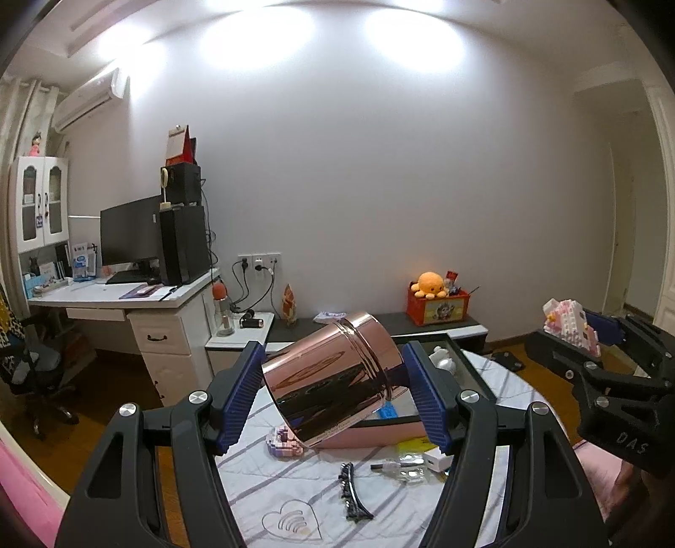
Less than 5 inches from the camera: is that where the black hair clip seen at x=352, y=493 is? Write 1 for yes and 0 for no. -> 0
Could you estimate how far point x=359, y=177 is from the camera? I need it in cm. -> 130.5 centimeters
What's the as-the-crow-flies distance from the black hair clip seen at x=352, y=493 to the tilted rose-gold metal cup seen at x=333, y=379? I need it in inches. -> 10.1 inches
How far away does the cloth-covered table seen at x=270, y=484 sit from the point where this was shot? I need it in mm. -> 240 millimeters
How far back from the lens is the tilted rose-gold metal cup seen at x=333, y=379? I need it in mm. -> 89 millimeters
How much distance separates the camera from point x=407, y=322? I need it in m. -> 1.371 meters
